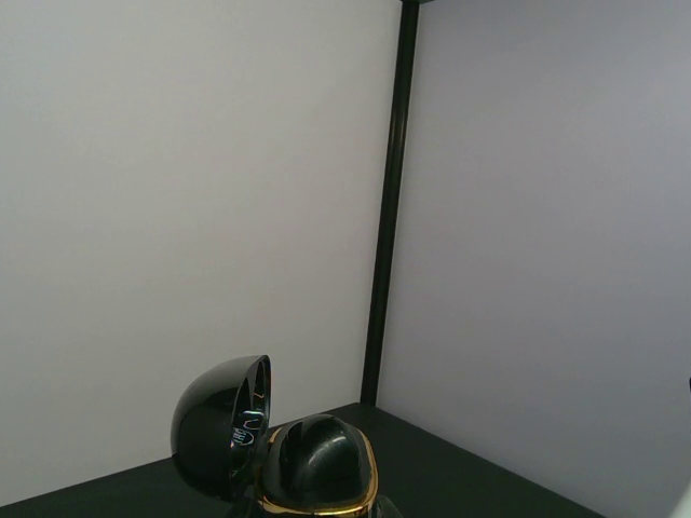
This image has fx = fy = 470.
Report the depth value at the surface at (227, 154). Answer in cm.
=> 79.1 centimetres.
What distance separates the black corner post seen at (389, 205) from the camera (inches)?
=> 43.6 inches.
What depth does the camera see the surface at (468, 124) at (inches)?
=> 39.1 inches.
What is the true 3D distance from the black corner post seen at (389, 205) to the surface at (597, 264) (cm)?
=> 45.1 centimetres.
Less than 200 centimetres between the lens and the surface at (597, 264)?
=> Yes.
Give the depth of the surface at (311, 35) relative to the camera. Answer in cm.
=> 87.8 centimetres.
